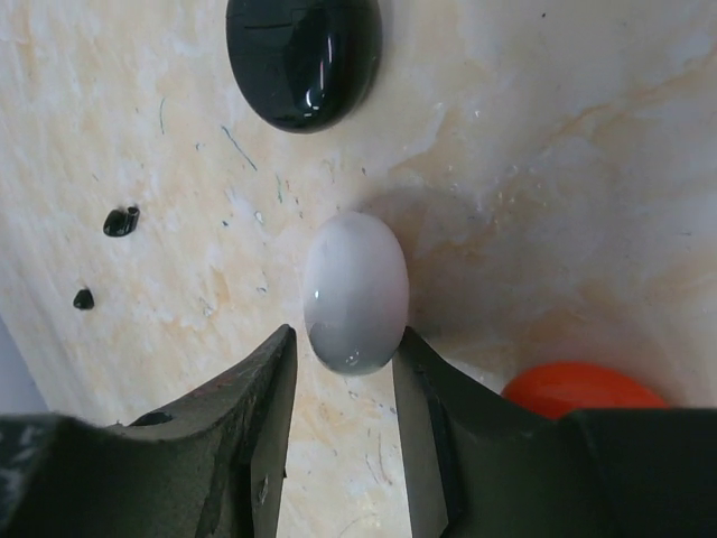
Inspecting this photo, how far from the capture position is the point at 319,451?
0.707 ft

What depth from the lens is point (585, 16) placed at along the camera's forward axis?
3.52 inches

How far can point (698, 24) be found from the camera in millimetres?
80

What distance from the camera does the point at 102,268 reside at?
0.32 m

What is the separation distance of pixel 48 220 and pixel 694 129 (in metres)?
0.42

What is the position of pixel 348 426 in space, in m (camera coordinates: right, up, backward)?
(-0.004, -0.068, -0.193)

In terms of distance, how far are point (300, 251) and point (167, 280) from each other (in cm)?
12.4

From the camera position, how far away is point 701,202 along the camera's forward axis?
88 mm

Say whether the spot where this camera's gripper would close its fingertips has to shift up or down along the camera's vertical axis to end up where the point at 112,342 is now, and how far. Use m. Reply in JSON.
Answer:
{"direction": "down", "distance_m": 0.039}

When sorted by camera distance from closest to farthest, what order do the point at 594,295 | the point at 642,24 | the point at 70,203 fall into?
the point at 642,24
the point at 594,295
the point at 70,203

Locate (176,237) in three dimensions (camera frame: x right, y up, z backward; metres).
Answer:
(-0.096, 0.019, -0.231)

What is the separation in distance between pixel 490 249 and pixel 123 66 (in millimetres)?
194

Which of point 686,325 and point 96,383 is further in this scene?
point 96,383

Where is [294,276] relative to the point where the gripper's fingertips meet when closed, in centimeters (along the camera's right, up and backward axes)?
(-2.3, 1.9, -3.1)

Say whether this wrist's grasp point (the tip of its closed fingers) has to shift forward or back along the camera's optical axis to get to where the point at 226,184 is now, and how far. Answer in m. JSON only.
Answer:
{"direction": "forward", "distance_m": 0.038}

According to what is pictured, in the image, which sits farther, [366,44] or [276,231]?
[276,231]

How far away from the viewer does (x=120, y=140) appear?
23.4 cm

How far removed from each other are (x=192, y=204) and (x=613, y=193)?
17.8 cm

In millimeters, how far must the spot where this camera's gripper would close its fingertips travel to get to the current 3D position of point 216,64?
112

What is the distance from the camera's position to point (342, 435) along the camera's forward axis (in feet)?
0.65

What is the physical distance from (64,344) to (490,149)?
528mm

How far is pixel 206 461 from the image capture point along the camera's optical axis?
5.5 centimetres

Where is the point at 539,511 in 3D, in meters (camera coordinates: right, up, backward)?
(0.018, -0.024, -0.044)

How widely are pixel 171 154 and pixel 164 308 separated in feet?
0.36

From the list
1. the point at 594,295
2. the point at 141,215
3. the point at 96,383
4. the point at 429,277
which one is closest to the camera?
the point at 594,295

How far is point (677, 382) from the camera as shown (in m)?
0.10

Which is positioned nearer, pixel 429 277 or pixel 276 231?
pixel 429 277
